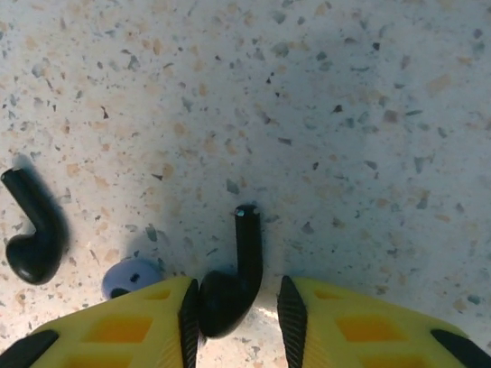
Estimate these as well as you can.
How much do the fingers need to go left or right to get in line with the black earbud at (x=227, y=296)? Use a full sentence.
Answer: I need to move sideways to line up with the black earbud at (x=227, y=296), and the move is 0.3 cm to the left.
